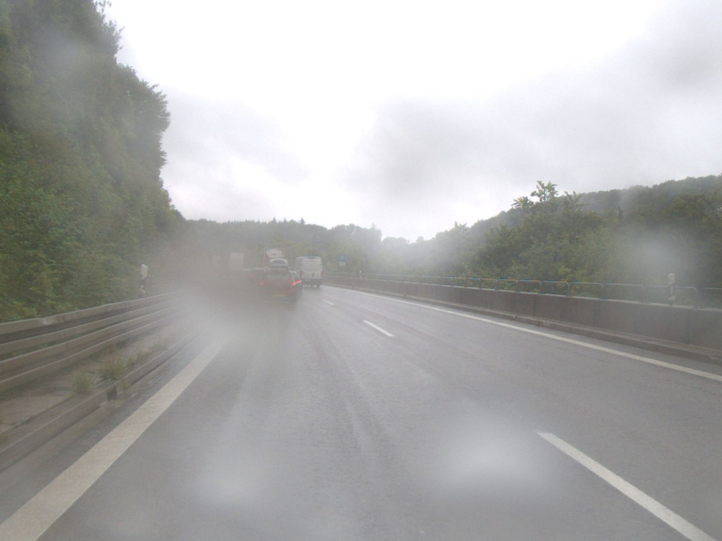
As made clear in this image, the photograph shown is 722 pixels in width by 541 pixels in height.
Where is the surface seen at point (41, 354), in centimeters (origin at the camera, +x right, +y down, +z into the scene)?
(-372, 93, 939)

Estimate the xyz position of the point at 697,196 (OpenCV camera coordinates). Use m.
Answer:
(14.94, -3.12, 36.84)

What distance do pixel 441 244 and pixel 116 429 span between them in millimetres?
66949

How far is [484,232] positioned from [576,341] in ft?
130

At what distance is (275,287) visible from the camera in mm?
34865

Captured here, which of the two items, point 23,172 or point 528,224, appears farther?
point 528,224

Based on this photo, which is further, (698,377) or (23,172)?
(23,172)

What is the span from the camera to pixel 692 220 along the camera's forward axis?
1412 inches

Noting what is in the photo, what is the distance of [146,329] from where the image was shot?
16.0 meters

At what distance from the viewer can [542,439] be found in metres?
7.66

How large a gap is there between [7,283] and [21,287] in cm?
173

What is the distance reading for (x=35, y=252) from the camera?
14.7 meters

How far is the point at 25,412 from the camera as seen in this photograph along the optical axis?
7722 mm

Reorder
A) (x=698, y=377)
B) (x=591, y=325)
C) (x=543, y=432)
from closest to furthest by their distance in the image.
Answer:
(x=543, y=432) < (x=698, y=377) < (x=591, y=325)

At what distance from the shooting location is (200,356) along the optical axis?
1427cm

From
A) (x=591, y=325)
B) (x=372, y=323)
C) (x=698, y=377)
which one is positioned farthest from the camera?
(x=372, y=323)

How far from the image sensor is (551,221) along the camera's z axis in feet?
174

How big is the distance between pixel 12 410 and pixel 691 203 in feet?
114

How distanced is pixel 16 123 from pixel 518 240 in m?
35.4

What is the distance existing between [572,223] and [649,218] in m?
12.4

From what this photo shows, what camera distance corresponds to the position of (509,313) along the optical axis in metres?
27.4

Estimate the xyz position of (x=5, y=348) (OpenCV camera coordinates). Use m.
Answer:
(-3.59, 0.75, 8.13)

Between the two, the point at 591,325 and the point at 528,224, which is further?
the point at 528,224
